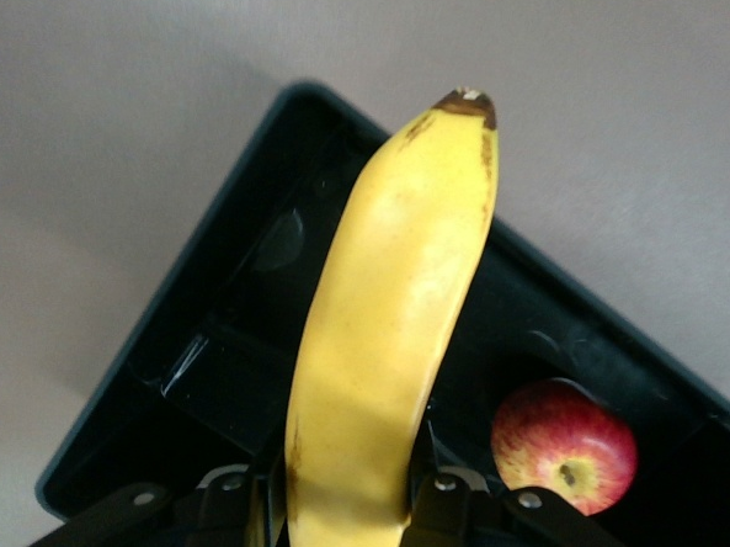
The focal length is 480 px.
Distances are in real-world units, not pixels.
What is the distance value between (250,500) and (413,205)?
0.258 feet

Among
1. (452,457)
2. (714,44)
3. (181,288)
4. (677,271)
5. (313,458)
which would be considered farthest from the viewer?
(452,457)

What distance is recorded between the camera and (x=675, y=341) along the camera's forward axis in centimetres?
28.5

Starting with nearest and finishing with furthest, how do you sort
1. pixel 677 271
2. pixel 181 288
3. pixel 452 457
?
pixel 181 288, pixel 677 271, pixel 452 457

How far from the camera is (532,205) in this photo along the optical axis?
0.890 feet

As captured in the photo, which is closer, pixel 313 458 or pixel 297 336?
pixel 313 458

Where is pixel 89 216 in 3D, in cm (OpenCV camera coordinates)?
(-17.0, -3.5, 29.9)

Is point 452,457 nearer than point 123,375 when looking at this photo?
No

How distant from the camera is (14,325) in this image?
325 millimetres

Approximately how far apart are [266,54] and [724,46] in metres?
0.24

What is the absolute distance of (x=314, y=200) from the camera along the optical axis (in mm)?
283

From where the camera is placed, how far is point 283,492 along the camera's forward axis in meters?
0.14

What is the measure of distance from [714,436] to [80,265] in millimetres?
418

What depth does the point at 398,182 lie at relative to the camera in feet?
0.37

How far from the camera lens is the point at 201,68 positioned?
26.9cm

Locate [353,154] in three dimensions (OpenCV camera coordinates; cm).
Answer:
(-0.6, -6.8, 27.3)

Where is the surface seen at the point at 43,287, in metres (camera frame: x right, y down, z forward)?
(-0.209, 0.009, 0.315)

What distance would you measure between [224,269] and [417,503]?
0.20 meters

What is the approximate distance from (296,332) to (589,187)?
196 millimetres

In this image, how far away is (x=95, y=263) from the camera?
1.008 ft

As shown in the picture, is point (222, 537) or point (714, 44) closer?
point (222, 537)

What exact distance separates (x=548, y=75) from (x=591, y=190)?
0.07 m

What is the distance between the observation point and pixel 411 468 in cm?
13.0
